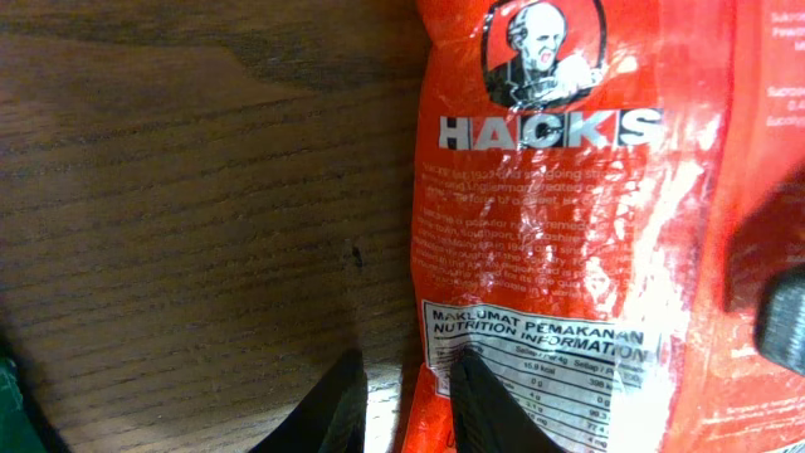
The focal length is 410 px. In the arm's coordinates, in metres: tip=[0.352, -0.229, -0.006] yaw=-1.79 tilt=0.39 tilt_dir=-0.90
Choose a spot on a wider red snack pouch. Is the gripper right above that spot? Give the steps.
Wider red snack pouch: at (585, 93)
Spot straight below the gripper: (396, 363)
Error right in the image: about 0.026 m
Error up in the image: about 0.060 m
Image right, in the arm's axes = (cos(yaw), sin(yaw)) = (cos(-1.79), sin(-1.79)) = (-0.217, -0.976)
Image up, in the arm's axes = (-sin(yaw), cos(yaw)) = (0.976, -0.217)
Move = error right * image right + error up * image up = 0.026 * (-0.217, -0.976) + 0.060 * (0.976, -0.217) = (0.053, -0.038) m
New position = tip + move = (0.352, -0.229) + (0.053, -0.038) = (0.405, -0.267) m
Length of the move = sqrt(0.053^2 + (-0.038)^2) = 0.065 m
Lined up (within 0.02 m)? 0.065 >= 0.02, so no
